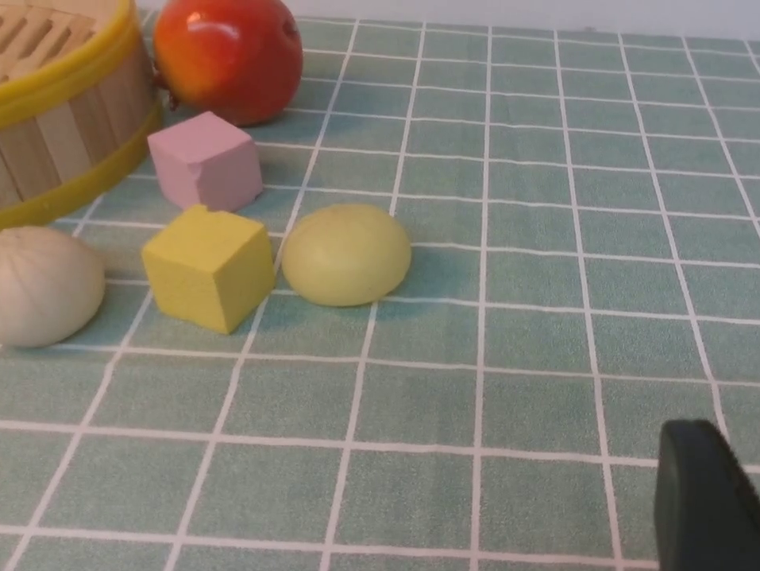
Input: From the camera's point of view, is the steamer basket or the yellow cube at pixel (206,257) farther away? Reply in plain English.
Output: My answer is the steamer basket.
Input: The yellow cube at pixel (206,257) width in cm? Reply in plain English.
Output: That'd be about 5 cm.
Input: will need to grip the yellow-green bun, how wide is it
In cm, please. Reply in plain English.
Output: I'd say 6 cm.
